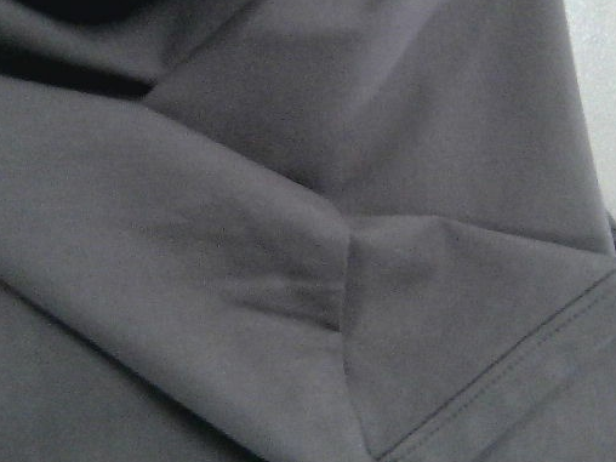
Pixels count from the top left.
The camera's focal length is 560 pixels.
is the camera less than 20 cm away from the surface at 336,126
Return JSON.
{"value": true}
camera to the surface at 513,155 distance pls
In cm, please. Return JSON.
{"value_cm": 17.8}
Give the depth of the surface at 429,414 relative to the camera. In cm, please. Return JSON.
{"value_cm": 16.2}
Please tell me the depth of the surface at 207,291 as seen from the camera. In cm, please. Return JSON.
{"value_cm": 15.1}
